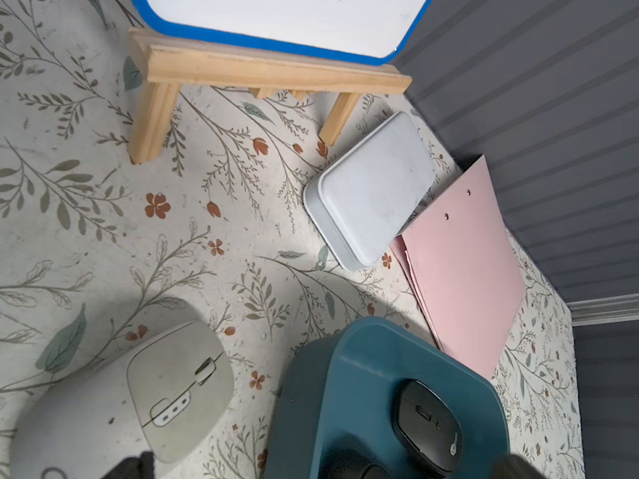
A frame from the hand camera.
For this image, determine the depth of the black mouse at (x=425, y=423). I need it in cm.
33.0 cm.

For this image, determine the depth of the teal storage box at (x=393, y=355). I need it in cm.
30.3 cm.

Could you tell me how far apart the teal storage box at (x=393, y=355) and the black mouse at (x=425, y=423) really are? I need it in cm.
7.9 cm.

